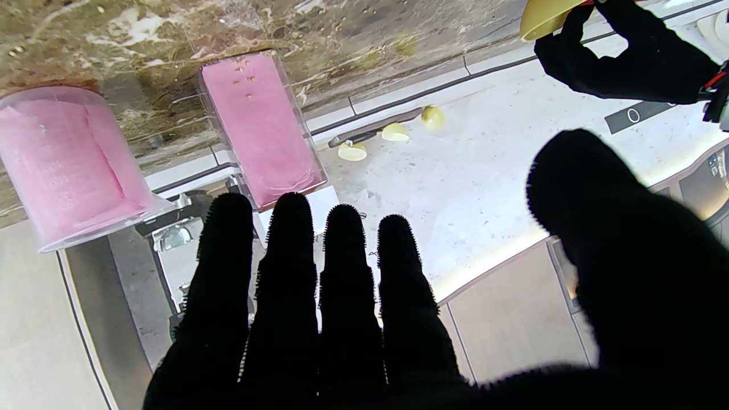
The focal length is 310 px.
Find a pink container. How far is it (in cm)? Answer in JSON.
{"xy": [263, 126], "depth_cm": 21.6}
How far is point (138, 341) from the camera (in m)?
0.436
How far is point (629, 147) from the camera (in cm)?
58.6
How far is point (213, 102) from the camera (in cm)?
20.8
